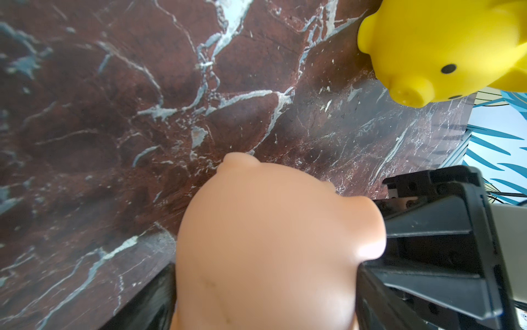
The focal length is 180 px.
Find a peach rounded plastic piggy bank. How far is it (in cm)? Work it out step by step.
Location: (275, 241)
Endpoints: (178, 239), (381, 253)
Span in the image = sqrt((381 - 178)^2 + (253 - 239)^2) = 203 px
Real span: about 8.9 cm
Distance from the camera = focal length * real span / span in the image = 180 * 8.9 / 203 = 7.9 cm
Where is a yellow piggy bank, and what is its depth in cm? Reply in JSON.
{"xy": [443, 48], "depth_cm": 12.2}
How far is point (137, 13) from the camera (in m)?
0.09
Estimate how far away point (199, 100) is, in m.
0.12
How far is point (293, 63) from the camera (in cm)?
14.4
